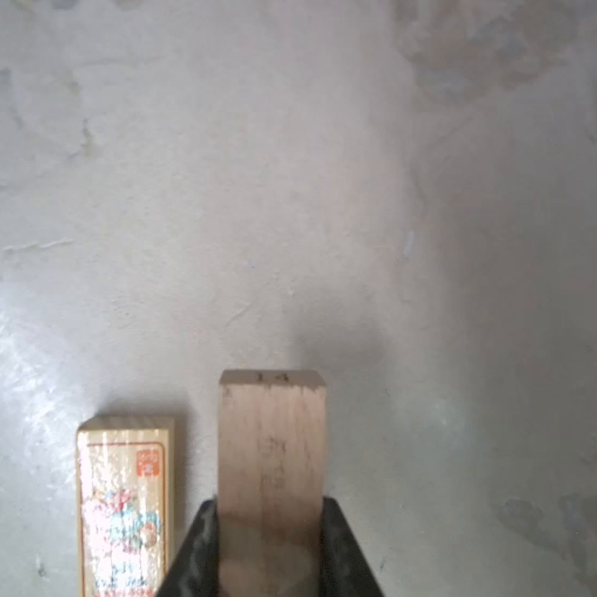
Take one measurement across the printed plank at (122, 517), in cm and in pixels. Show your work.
Actual size ≈ 3.0 cm
Edges: (77, 517), (172, 517)
Apparent size = 172 - 77 = 95 px
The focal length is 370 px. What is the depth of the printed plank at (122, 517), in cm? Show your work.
Distance = focal length × actual size / apparent size = 370 × 3.0 / 95 = 11.7 cm
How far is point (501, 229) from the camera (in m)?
0.141
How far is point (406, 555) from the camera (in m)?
0.146
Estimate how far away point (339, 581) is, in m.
0.068
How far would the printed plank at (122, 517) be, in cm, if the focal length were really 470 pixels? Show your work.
Distance = focal length × actual size / apparent size = 470 × 3.0 / 95 = 14.8 cm
